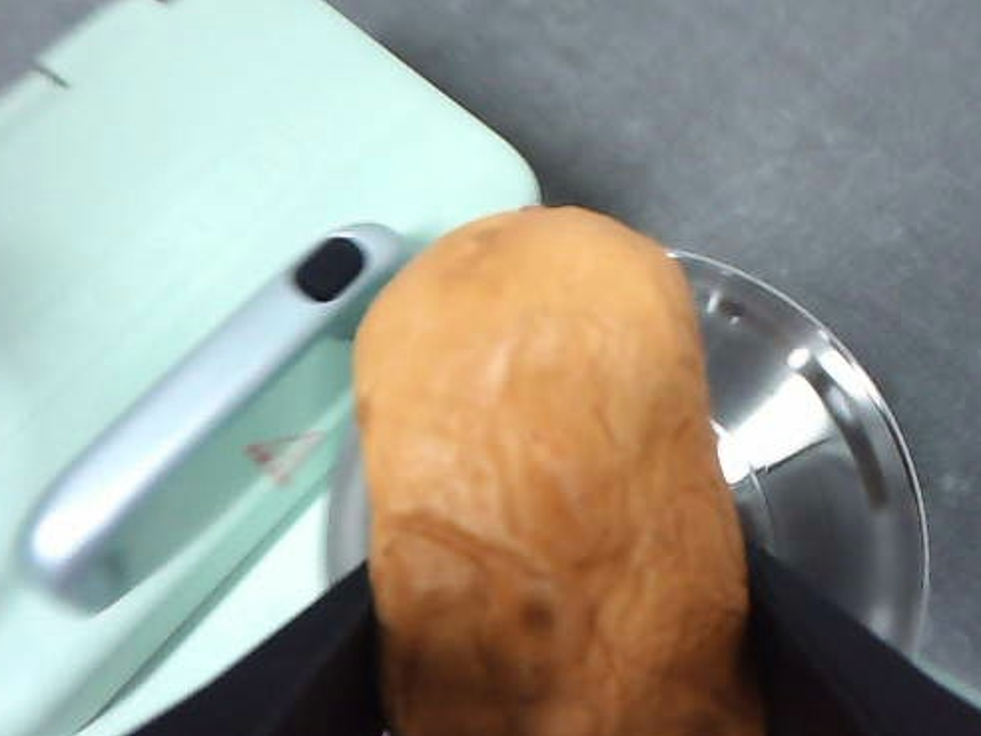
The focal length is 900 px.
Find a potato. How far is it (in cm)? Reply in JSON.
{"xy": [551, 543], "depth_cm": 9.5}
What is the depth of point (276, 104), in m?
0.32
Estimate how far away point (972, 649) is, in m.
0.36
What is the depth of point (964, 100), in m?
0.45
